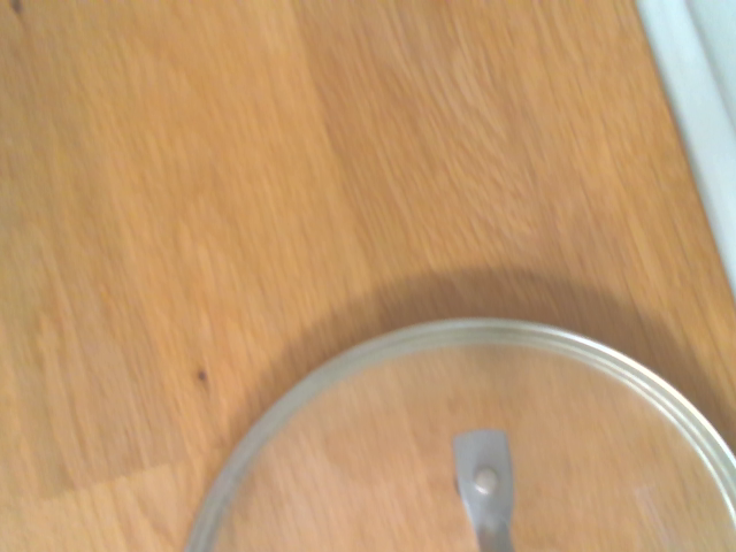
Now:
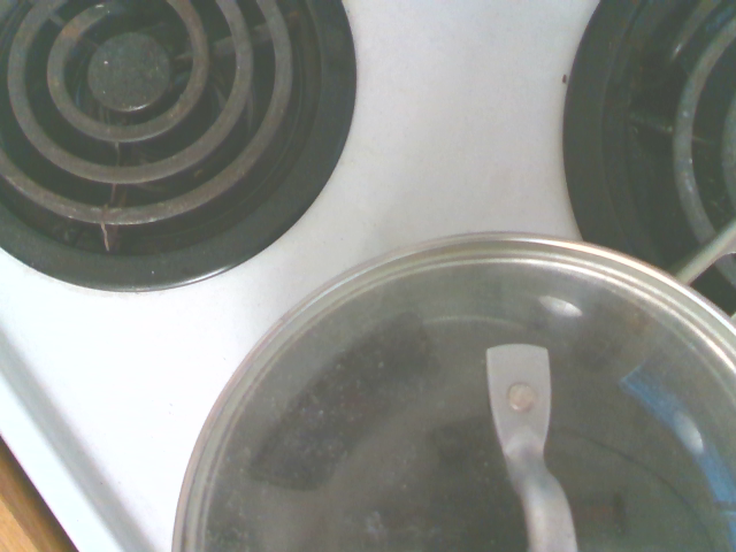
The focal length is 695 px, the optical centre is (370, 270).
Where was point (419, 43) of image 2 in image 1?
out of view
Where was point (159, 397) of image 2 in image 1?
out of view
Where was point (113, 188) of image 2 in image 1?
out of view
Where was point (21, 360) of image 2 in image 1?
[713, 38]
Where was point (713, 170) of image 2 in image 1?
out of view
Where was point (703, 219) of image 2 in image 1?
out of view
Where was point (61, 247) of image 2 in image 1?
out of view
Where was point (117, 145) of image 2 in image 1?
out of view
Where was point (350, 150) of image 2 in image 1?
out of view
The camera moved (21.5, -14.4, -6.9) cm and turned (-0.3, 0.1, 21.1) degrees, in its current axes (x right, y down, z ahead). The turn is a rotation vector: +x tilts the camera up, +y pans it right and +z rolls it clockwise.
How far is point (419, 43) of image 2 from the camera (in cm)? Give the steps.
Match in image 1: out of view, so can't triangulate
Depth by eye ≈ 30.0 cm
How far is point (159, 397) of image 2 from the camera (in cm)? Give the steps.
Match in image 1: out of view, so can't triangulate
Depth by eye ≈ 28.5 cm
